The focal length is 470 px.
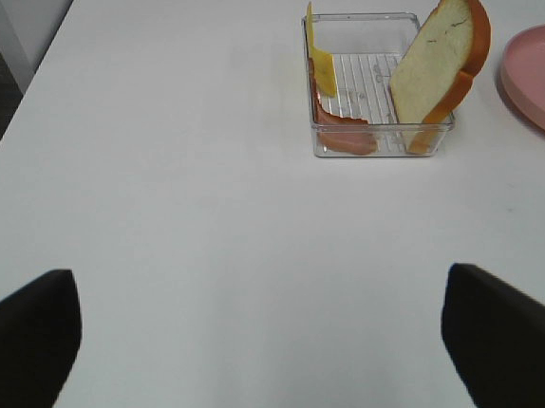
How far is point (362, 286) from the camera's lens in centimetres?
38.9

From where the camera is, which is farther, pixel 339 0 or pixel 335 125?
pixel 339 0

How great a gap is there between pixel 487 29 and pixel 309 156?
19.1 cm

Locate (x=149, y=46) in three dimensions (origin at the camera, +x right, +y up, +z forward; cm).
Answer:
(-15.5, 20.0, 58.0)

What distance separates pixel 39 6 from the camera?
0.56 meters

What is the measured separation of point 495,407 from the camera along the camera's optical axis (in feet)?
0.34

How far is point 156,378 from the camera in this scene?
0.34 metres

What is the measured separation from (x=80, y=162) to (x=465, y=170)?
1.252 ft

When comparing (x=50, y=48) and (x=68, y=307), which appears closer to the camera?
(x=68, y=307)

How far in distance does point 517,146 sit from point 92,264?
16.83 inches

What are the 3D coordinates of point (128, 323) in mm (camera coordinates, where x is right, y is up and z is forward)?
(-111, -92, 367)

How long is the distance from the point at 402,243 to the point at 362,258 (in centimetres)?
4.0

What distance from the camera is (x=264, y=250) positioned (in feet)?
1.33

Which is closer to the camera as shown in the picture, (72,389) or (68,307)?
(68,307)

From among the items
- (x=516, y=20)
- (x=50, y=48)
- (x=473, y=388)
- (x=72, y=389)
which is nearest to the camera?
(x=473, y=388)

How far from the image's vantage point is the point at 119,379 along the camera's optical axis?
0.34m

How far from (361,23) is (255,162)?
8.91 inches

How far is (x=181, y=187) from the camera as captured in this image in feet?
1.47

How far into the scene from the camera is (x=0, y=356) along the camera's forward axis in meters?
0.09

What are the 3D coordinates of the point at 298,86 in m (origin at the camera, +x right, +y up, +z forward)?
(0.030, 0.137, 0.540)

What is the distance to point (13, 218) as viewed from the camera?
423 millimetres

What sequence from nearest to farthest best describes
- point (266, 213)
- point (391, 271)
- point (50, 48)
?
point (391, 271) → point (266, 213) → point (50, 48)

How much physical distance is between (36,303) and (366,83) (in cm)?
50.0
